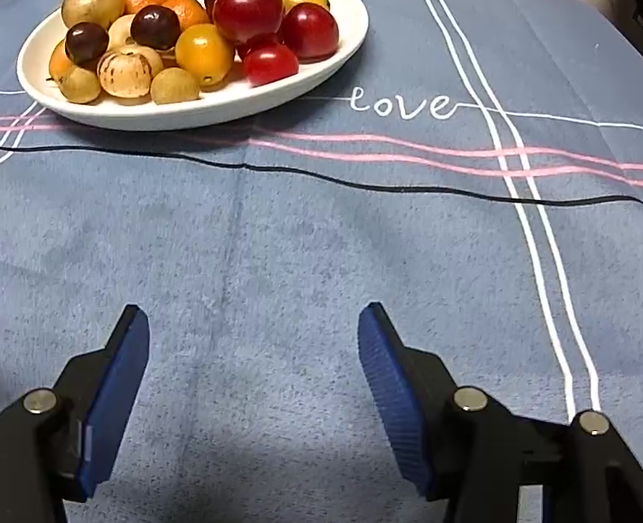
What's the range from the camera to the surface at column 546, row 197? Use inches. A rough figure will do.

Approximately 8 inches.

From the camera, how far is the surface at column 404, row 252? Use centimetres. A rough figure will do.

It's about 20 centimetres away.

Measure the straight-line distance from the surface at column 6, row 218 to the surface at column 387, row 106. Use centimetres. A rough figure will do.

Roughly 23 centimetres.

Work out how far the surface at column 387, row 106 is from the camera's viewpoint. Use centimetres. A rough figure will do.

It's about 26 centimetres away.

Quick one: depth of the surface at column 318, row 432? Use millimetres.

Depth: 152 millimetres.

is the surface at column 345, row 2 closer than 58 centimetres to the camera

yep

